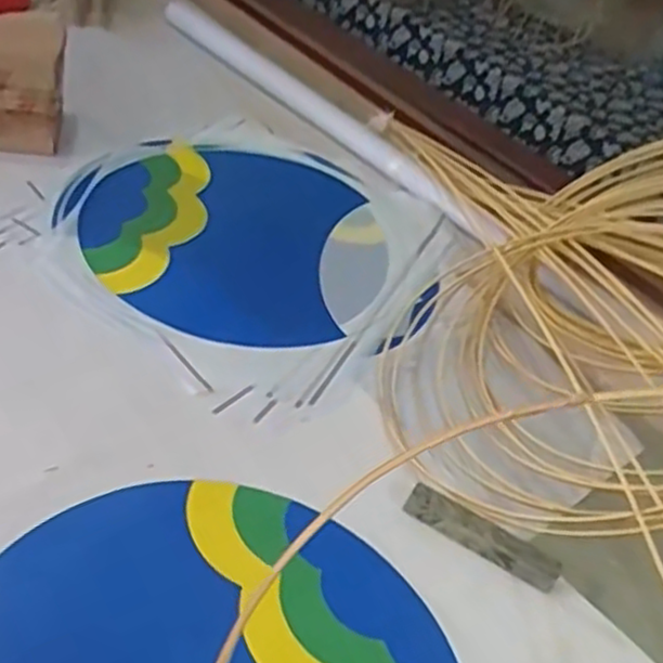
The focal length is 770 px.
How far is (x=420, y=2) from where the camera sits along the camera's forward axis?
230.4 cm

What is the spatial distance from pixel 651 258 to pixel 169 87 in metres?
0.984

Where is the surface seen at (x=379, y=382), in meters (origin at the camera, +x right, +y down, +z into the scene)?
(0.063, 0.070, 1.037)

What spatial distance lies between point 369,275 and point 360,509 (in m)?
0.446

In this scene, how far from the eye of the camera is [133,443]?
854 mm

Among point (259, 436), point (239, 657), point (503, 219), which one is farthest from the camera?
point (503, 219)

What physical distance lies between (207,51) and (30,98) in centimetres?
55.5

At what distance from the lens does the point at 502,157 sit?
2031 mm

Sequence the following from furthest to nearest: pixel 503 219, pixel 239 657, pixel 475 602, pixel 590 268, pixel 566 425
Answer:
pixel 503 219
pixel 590 268
pixel 566 425
pixel 475 602
pixel 239 657

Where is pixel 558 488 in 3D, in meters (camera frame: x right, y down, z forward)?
(0.278, 0.195, 0.963)

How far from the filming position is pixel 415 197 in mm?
1422

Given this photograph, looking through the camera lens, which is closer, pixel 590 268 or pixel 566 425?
pixel 566 425

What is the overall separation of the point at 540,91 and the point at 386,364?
1.225 meters

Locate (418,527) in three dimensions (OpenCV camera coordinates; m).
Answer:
(0.099, 0.224, 0.871)

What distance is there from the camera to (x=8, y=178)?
3.887 feet

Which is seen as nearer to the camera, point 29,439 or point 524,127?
point 29,439

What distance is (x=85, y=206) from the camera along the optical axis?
1.157m

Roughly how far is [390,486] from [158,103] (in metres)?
1.030

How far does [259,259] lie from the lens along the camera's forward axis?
4.352ft

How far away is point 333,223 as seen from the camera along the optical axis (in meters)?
1.359

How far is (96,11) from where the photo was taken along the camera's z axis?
1661 millimetres

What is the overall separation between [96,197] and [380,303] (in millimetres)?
470

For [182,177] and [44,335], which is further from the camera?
[182,177]
